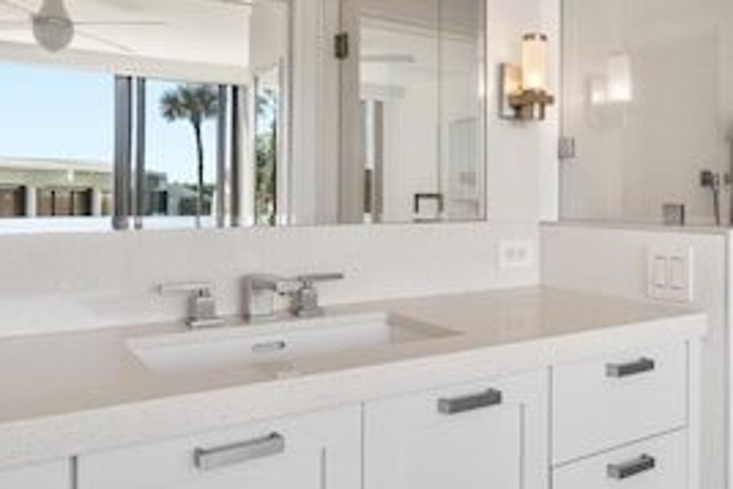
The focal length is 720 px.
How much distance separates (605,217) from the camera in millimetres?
2127

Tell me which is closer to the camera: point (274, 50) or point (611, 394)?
point (611, 394)

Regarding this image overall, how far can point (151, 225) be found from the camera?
5.78 feet

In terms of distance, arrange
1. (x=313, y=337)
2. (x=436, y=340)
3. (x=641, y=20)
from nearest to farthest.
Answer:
(x=436, y=340)
(x=313, y=337)
(x=641, y=20)

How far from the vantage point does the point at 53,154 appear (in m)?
1.69

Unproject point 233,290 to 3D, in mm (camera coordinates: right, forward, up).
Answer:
(-291, 1826, -105)

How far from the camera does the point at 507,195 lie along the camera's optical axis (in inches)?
86.0

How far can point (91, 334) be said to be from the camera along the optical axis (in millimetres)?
1638

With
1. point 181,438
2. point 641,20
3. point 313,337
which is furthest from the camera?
point 641,20

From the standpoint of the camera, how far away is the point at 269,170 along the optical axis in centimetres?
186

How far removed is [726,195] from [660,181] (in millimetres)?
255

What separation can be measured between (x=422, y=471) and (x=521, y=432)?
0.23 m

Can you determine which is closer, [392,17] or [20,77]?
[20,77]

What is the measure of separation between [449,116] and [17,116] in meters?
1.06

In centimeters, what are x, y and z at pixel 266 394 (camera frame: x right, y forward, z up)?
(-14, 117, -23)

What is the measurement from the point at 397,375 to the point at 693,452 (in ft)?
2.87

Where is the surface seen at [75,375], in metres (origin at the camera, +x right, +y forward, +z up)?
(-0.44, 1.27, -0.20)

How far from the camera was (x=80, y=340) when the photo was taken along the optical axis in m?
1.58

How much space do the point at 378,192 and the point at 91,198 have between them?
26.8 inches

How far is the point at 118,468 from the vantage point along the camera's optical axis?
1089 millimetres

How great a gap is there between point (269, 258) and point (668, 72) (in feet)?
4.01

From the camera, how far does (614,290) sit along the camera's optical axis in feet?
6.29

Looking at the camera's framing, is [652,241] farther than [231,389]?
Yes
